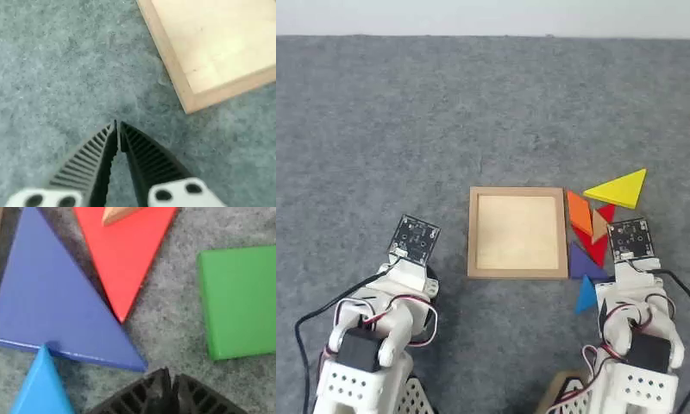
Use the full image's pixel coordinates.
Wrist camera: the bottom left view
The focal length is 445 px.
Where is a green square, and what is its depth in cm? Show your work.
Pixel: (254, 299)
Edges: (248, 247), (262, 354)
Size in the image = √((262 − 248)² + (354 − 247)²) = 108 px
Physical size ≈ 3.4 cm
Distance = focal length × physical size ÷ size in the image = 445 × 3.4 ÷ 108 = 14.0 cm
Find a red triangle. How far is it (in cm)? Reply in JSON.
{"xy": [128, 239], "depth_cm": 14.0}
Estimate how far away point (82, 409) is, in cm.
13.4
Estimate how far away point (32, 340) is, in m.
0.13
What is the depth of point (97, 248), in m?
0.14
